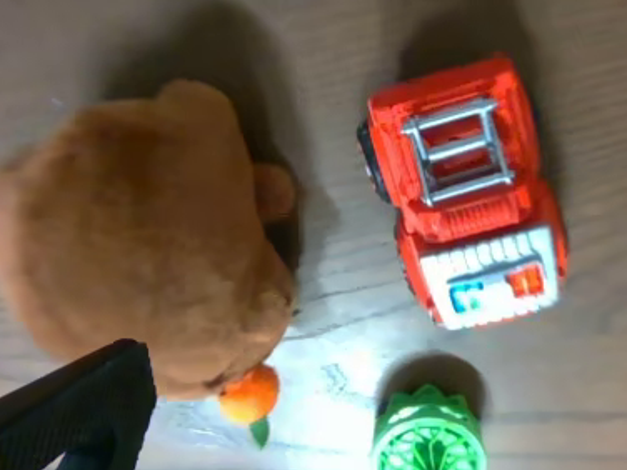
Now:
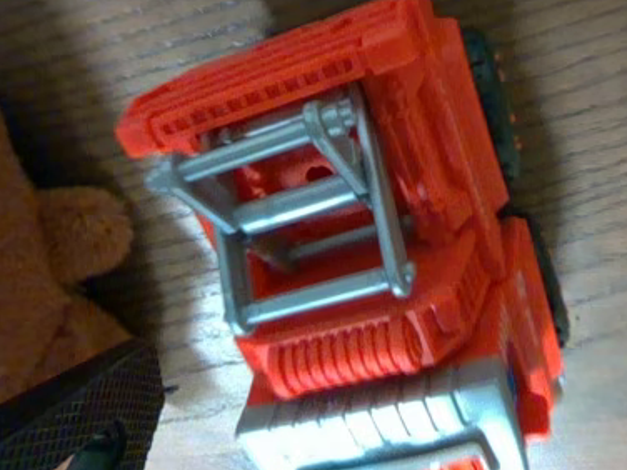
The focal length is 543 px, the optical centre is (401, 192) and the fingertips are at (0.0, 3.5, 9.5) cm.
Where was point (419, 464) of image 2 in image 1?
[511, 269]
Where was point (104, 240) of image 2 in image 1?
[284, 198]
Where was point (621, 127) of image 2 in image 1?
[593, 139]
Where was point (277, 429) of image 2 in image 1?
[440, 256]
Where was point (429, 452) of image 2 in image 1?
[515, 264]
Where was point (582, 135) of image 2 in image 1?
[572, 143]
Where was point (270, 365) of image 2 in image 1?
[440, 222]
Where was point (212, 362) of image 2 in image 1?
[327, 291]
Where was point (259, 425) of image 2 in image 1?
[429, 254]
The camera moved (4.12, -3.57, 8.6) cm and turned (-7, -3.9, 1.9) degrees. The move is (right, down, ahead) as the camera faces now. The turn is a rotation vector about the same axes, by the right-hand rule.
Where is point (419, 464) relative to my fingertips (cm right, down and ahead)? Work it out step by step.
Match in image 1: (511, 269)
Lens distortion: small
With the camera's turn undone = (511, 269) rotated by (7, 3.9, -1.9) degrees = (550, 199)
Parallax in y = 199 − 464 = -265 px
Pixels from centre = 199 − 192 = 7 px
Depth = (focal length × move down − pixels from centre × move ahead) ÷ parallax = (543 × (-3.57) − 7 × 8.6) ÷ (-265) = (-1938.51 − 60.2) ÷ (-265) = -1998.71 ÷ (-265) = 7.5 cm
Right of the camera = (x − centre x) × depth ÷ focal length = (419 − 401) × 7.5 ÷ 543 = 0.2 cm
Down from the camera = (y − centre y) × depth ÷ focal length = (464 − 192) × 7.5 ÷ 543 = 3.8 cm
Offset = (right, down, depth) − fingertips = (0.2, 3.8, 7.5) − (0.0, 3.5, 9.5) = (0.2, 0.3, -2.0) cm
Between the fingers? yes
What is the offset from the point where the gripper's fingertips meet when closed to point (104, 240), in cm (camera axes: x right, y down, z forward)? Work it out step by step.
Match in image 1: (284, 198)
Lens distortion: small
With the camera's turn undone = (284, 198) rotated by (7, 3.9, -1.9) degrees = (321, 135)
Parallax in x = 321 − 104 = 217 px
Pixels from centre = 321 − 401 = -80 px
Depth = (focal length × move right − pixels from centre × move ahead) ÷ parallax = (543 × 4.12 − (-80) × 8.6) ÷ 217 = (2237.16 − (-688)) ÷ 217 = 2925.16 ÷ 217 = 13.5 cm
Right of the camera = (x − centre x) × depth ÷ focal length = (104 − 401) × 13.5 ÷ 543 = -7.4 cm
Down from the camera = (y − centre y) × depth ÷ focal length = (240 − 192) × 13.5 ÷ 543 = 1.2 cm
Offset = (right, down, depth) − fingertips = (-7.4, 1.2, 13.5) − (0.0, 3.5, 9.5) = (-7.4, -2.3, 4.0) cm
Between the fingers? no
